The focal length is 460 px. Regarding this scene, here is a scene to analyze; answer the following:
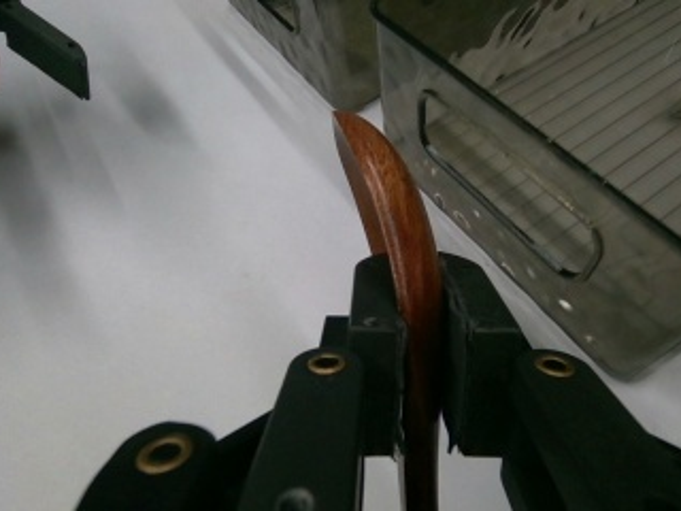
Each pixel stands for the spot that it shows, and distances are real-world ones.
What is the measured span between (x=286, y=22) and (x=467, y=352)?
0.753ft

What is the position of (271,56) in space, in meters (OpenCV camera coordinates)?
(-0.042, -0.122, 0.287)

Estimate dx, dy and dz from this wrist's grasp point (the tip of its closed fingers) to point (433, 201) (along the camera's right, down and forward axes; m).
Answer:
(0.027, -0.031, 0.099)

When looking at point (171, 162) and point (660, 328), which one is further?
point (171, 162)

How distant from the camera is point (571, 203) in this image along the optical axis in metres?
0.127

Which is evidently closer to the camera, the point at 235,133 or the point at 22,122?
the point at 235,133

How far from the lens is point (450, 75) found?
14.6 centimetres

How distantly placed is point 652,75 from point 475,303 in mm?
237

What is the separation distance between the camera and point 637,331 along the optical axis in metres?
0.134

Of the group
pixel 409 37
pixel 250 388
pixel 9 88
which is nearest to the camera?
pixel 409 37

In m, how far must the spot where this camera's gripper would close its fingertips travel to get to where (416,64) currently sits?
0.088

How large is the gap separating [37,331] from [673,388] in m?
0.256

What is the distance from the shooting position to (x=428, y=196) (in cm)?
21.3

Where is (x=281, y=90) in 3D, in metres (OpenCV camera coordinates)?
(-0.033, -0.095, 0.269)

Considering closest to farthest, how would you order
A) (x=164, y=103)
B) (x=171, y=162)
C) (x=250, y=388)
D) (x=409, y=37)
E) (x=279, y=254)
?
(x=409, y=37)
(x=250, y=388)
(x=279, y=254)
(x=171, y=162)
(x=164, y=103)

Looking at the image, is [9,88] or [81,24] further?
[81,24]

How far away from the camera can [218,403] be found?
0.180 m

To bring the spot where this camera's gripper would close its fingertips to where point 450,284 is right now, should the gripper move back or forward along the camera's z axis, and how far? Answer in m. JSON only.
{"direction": "back", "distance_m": 0.026}

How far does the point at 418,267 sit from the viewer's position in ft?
0.274

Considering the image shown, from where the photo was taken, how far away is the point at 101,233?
0.765ft

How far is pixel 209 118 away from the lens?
0.266m

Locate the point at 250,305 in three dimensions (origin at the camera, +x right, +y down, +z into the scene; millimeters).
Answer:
(-38, 21, 200)

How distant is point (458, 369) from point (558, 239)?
142mm

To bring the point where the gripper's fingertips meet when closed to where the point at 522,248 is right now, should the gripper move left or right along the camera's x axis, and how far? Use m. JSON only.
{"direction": "right", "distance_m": 0.051}

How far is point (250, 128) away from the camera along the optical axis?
10.10 inches

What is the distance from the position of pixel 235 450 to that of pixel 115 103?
0.920 feet

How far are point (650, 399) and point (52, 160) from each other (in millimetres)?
309
